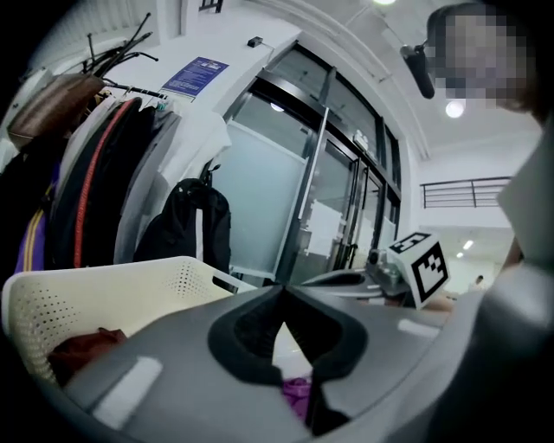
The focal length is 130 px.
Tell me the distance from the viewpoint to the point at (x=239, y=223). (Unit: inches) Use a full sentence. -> The point at (x=239, y=223) lies at roughly 42.0 inches from the camera.
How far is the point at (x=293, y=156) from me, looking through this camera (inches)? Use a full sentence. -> The camera is separated from the point at (x=293, y=156) by 50.2 inches.
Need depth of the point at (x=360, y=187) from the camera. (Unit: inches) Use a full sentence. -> The z-distance from the camera to the point at (x=360, y=187) is 64.7 inches.
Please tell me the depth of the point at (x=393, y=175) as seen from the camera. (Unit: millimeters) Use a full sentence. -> The range from the camera to the point at (x=393, y=175) is 2593 millimeters.
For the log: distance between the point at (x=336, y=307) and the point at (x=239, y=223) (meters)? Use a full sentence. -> The vector from the point at (x=336, y=307) to the point at (x=239, y=223) has a length of 1.075 meters.
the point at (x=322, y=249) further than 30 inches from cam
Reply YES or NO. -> YES
